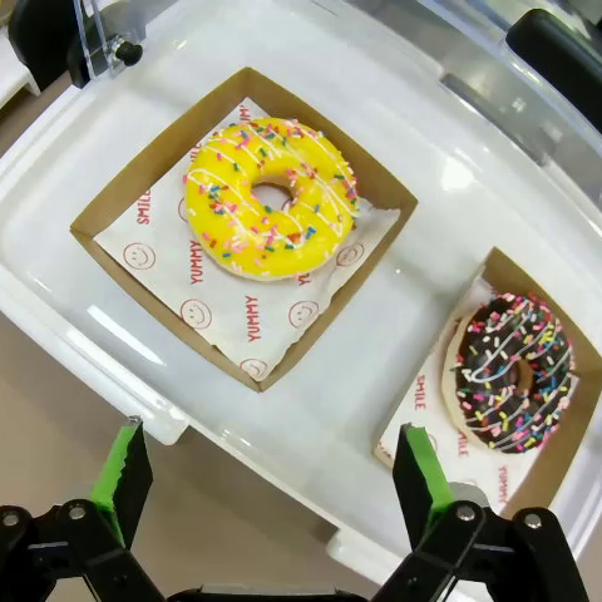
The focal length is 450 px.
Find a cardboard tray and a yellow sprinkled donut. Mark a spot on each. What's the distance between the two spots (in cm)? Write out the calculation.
Cardboard tray: at (379, 187), depth ≈ 24.9 cm
Yellow sprinkled donut: at (256, 241), depth ≈ 22.3 cm
Gap across the image ≈ 8.1 cm
Depth gap = 24.9 - 22.3 = 2.6 cm
Distance = √(gap across the image² + depth gap²) = √(8.1² + 2.6²) = 8.5 cm
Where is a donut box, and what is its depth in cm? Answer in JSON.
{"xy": [516, 482], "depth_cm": 24.8}
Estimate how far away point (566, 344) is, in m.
0.231
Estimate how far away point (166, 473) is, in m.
0.238
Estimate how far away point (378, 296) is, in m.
0.259
